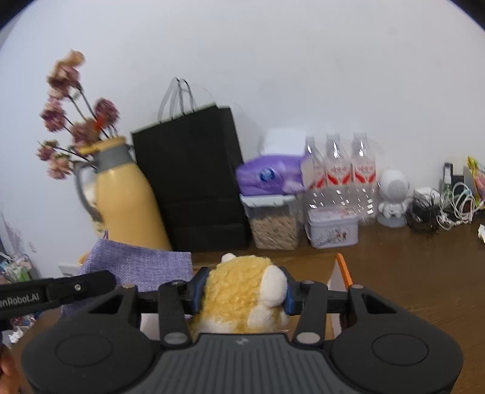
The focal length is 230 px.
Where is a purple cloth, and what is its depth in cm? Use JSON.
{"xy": [144, 267], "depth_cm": 19.3}
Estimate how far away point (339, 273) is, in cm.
27.3
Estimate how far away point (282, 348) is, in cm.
5.3
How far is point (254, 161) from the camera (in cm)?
45.2
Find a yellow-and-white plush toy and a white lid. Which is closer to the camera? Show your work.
Yellow-and-white plush toy: at (245, 292), depth ≈ 9.9 cm
White lid: at (273, 200), depth ≈ 42.6 cm
Depths: 9.9 < 42.6
Answer: yellow-and-white plush toy
